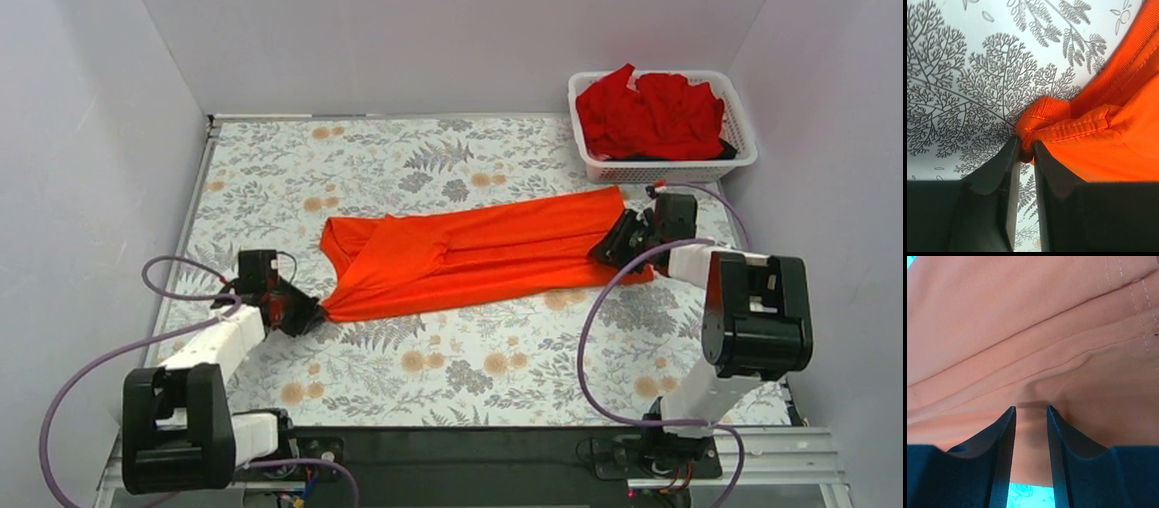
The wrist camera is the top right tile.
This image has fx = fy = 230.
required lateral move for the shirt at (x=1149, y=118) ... Right.
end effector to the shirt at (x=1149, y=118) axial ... 36 mm.
